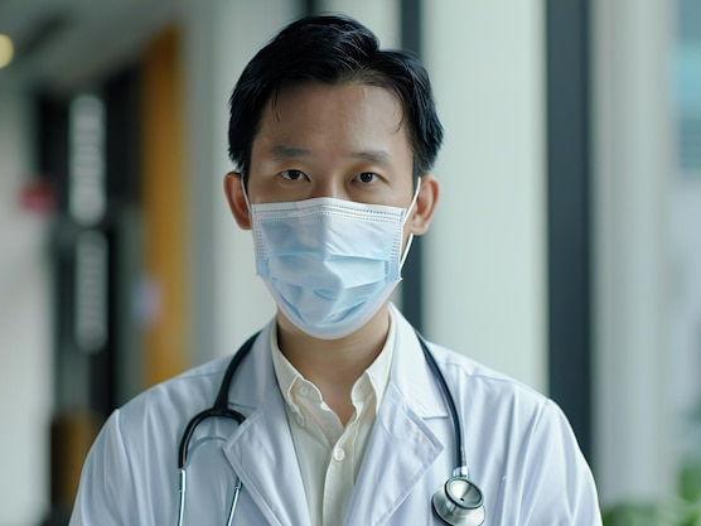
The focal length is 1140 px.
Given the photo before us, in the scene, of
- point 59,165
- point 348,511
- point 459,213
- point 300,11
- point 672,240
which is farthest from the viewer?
point 59,165

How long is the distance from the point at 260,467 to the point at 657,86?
164 centimetres

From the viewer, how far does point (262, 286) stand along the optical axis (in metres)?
4.54

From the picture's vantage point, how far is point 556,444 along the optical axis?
4.58 feet

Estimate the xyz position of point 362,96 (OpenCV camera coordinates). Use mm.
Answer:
(14, -200, 1369)

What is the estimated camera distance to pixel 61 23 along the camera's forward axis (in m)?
5.75

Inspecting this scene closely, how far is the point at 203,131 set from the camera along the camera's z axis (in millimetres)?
4668

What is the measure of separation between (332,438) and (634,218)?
143 centimetres

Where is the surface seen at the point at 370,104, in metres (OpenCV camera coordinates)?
(0.02, -0.19, 1.37)

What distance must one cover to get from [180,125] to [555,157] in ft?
10.2

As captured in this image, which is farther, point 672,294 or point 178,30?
point 178,30

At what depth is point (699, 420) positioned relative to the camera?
2.61 metres

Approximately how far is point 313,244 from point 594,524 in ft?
1.55

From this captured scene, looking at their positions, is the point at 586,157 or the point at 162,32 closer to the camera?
the point at 586,157

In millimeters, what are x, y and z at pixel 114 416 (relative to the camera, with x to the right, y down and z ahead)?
(-289, 188, 1401)

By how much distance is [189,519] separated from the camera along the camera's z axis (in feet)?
4.39

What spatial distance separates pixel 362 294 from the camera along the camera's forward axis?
1.41 m

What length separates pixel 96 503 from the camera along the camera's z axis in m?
1.35

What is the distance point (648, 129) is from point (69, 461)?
4.30 meters

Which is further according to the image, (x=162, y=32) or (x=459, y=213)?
(x=162, y=32)

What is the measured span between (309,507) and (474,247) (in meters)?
2.06

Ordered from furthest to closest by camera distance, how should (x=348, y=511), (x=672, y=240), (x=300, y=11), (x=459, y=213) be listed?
(x=300, y=11), (x=459, y=213), (x=672, y=240), (x=348, y=511)

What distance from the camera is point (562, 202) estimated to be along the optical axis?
273 centimetres
